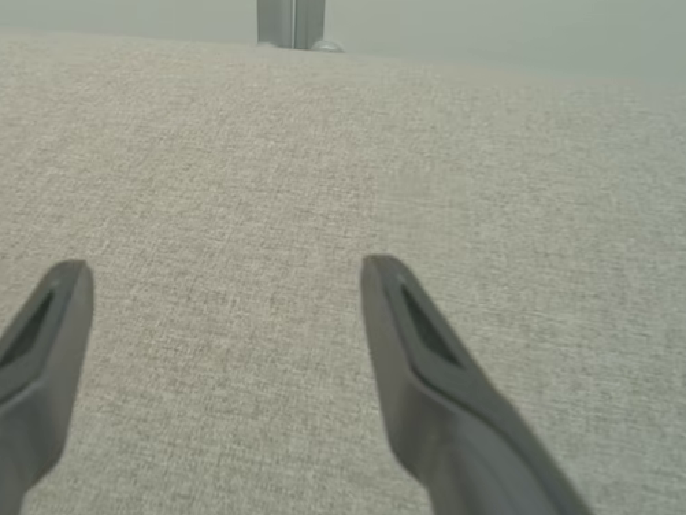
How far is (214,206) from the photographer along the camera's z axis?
10.03 inches

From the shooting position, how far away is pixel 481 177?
28.6 centimetres

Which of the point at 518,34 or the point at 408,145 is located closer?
the point at 408,145

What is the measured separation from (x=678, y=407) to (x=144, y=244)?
0.170 metres

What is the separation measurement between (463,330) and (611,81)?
0.756 ft

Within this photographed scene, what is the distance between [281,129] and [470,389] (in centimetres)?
23.8

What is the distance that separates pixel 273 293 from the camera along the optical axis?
223mm

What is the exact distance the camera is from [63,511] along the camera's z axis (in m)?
0.161

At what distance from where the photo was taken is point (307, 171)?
0.279 metres

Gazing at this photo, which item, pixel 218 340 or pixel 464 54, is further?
pixel 464 54

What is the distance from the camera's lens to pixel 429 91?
360 millimetres

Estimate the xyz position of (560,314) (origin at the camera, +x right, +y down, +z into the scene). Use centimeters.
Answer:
(6.6, 1.8, 23.0)

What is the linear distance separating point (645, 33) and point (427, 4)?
202 mm

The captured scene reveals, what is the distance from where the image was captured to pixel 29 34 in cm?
40.6

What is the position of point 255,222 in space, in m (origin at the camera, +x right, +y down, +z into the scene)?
(-0.032, -0.013, 0.249)

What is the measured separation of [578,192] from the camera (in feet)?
0.933

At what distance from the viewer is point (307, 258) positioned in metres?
0.237

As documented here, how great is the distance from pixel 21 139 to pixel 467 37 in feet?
1.758

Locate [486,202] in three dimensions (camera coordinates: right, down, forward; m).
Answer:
(0.053, -0.021, 0.274)

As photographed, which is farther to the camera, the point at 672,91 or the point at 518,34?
the point at 518,34

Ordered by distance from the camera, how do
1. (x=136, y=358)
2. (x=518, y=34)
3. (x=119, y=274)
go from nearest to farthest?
1. (x=136, y=358)
2. (x=119, y=274)
3. (x=518, y=34)

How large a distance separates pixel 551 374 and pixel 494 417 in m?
0.137

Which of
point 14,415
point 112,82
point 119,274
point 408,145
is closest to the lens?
point 14,415
